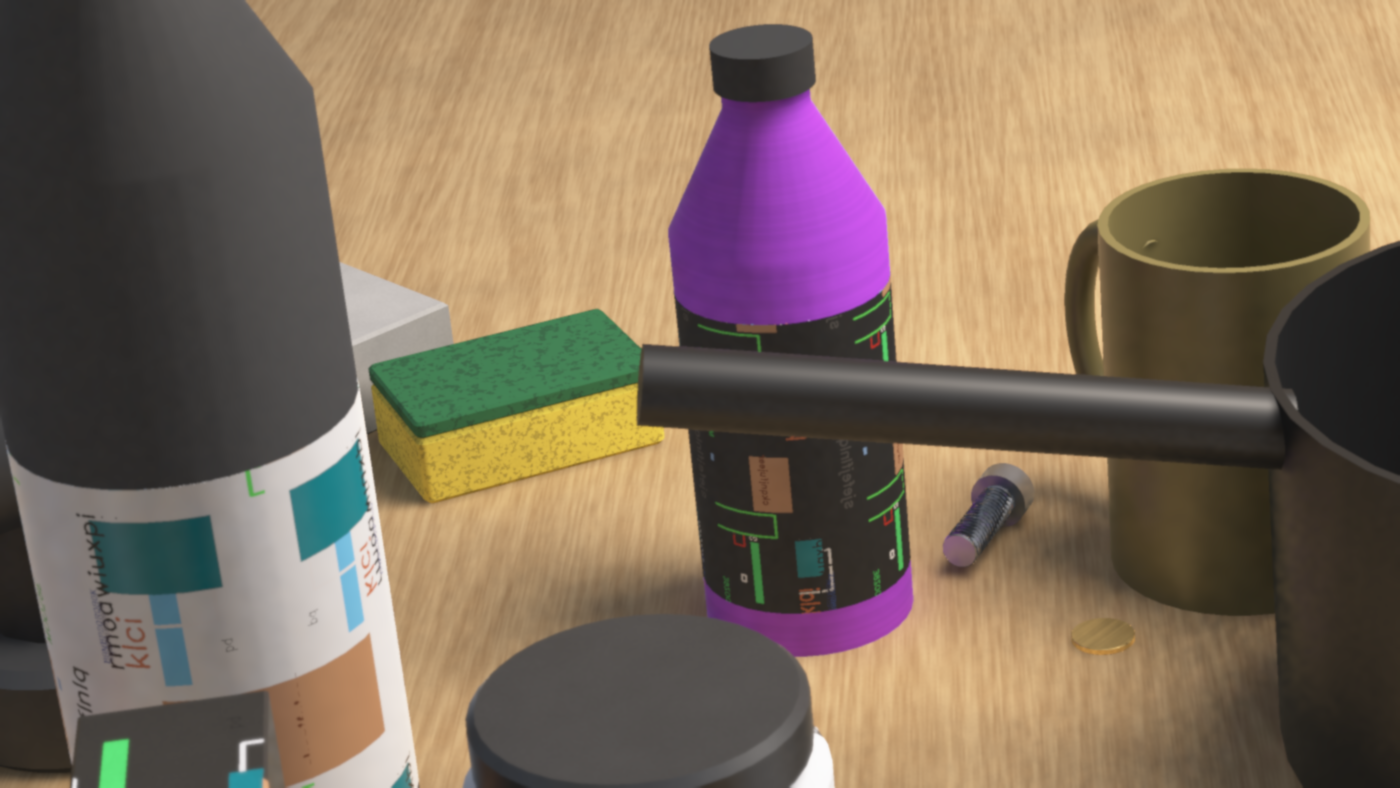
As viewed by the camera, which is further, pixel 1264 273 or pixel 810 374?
pixel 1264 273

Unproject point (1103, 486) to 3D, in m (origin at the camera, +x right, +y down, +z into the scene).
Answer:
(0.133, 0.030, 1.040)

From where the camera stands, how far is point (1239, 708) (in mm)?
909

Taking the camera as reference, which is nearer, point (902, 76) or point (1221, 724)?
point (1221, 724)

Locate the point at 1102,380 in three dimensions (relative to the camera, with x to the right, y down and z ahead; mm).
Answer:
(106, -4, 829)

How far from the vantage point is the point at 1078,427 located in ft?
2.700

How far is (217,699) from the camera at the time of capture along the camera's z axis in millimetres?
640

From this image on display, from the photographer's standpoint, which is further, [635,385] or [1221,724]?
[635,385]

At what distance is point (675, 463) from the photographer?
108.4cm

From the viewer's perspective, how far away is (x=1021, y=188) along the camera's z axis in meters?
1.281

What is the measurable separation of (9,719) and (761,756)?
1.200 ft

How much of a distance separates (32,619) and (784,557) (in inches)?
8.79

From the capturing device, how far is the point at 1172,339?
3.032 ft

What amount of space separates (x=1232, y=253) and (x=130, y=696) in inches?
15.37

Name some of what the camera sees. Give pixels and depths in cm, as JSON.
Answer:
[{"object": "coin", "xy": [1103, 636], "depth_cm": 94.8}, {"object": "bolt", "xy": [989, 512], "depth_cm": 100.2}]

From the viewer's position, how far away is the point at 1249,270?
90.8cm

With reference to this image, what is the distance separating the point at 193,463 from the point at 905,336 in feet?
1.508

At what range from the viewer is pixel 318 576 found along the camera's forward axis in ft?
2.543
